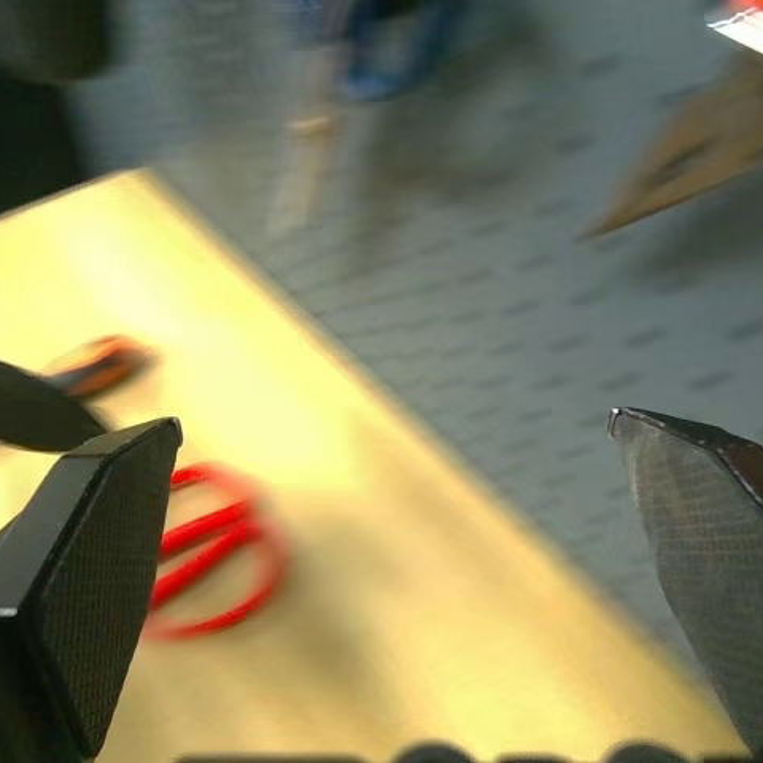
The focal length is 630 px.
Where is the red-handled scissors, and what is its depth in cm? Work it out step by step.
Location: (232, 525)
Opposite edges: (209, 632), (236, 477)
Apparent span = sqrt((236 - 209)^2 + (632 - 477)^2) = 157 px
True span: about 8.4 cm
Depth = focal length * true span / apparent span = 630 * 8.4 / 157 = 33.7 cm
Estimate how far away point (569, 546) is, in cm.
31.3
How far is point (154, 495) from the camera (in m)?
0.09
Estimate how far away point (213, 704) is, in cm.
27.9
